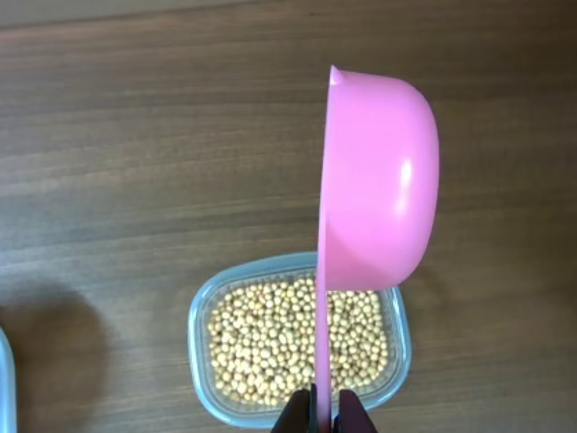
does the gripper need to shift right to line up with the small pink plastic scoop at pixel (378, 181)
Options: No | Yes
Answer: Yes
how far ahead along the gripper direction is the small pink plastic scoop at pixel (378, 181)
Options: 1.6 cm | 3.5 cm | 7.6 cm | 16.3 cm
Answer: 3.5 cm
